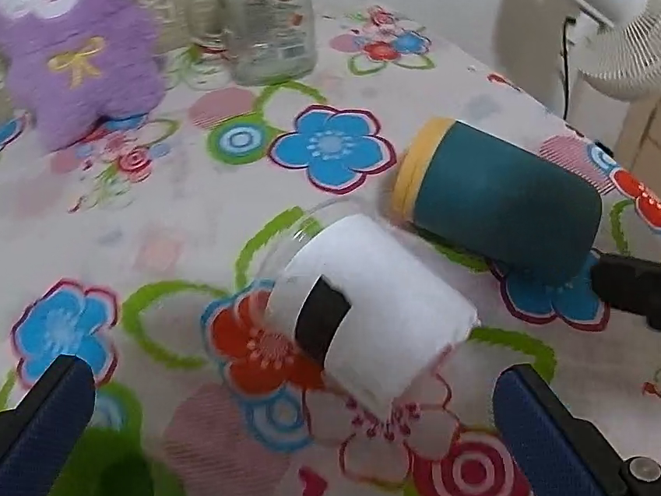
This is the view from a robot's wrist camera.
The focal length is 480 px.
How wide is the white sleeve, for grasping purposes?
7.1 centimeters.
